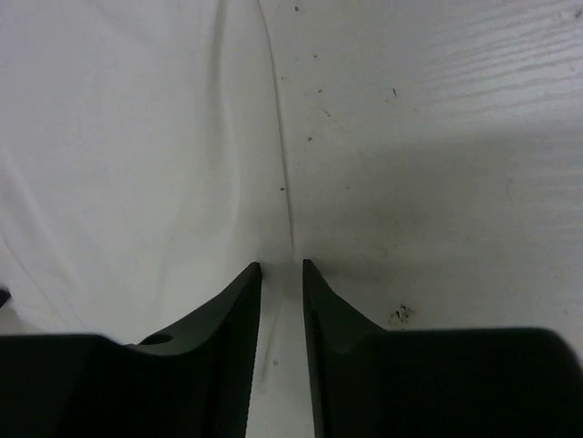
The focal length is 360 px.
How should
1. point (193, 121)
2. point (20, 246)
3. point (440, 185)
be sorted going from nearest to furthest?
point (440, 185), point (193, 121), point (20, 246)

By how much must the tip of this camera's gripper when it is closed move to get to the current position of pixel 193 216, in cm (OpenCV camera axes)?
(-4.5, -2.2, 3.0)

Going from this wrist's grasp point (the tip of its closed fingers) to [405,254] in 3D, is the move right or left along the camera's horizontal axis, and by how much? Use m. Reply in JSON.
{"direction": "right", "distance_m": 0.046}

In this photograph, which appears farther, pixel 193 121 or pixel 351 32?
pixel 193 121

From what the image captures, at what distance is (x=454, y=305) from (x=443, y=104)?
0.07 meters

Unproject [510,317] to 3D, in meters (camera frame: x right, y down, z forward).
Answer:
(0.071, 0.031, 0.116)

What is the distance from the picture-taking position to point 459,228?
118 millimetres

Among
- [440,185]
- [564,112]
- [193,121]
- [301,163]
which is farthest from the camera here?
[193,121]

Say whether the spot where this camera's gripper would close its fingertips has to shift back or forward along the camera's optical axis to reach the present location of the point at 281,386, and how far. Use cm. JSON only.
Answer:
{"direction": "forward", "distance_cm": 2.5}

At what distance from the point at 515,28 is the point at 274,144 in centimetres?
8.7

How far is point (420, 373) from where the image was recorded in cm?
3.1

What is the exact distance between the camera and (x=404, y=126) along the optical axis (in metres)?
0.12

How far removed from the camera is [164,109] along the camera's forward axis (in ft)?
0.57

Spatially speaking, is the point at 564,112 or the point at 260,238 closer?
the point at 564,112

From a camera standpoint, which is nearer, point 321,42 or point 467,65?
point 467,65

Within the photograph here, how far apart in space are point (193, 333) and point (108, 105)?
0.17 m

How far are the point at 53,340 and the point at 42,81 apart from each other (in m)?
0.25

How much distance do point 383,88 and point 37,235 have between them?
273 millimetres

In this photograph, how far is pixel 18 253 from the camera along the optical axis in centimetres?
28.9

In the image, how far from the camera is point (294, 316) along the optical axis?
0.528 ft

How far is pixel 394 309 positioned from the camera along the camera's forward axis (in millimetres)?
136

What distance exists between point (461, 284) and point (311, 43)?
0.10 m

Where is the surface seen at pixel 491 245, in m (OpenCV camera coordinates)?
(0.064, 0.007, 0.115)

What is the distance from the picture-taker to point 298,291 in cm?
15.7

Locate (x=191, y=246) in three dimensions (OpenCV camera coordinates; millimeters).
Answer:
(-52, 13, 185)

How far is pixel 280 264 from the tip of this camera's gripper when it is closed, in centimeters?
1.0

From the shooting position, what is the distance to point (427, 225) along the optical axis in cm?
12.3
